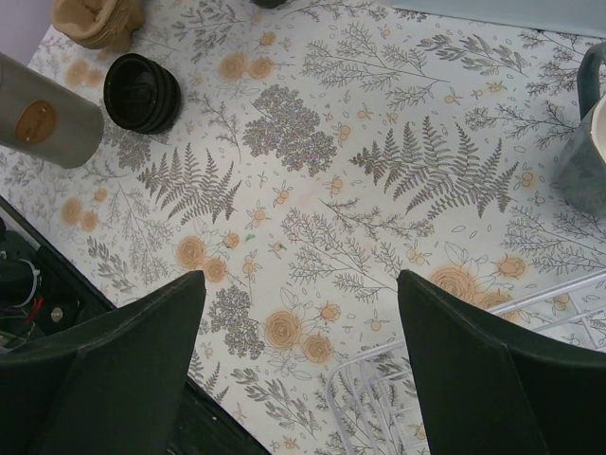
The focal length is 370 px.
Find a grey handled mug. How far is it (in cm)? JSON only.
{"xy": [581, 163], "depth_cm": 24.8}
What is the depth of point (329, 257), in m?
0.386
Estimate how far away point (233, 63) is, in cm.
46.9
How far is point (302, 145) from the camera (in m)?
0.417
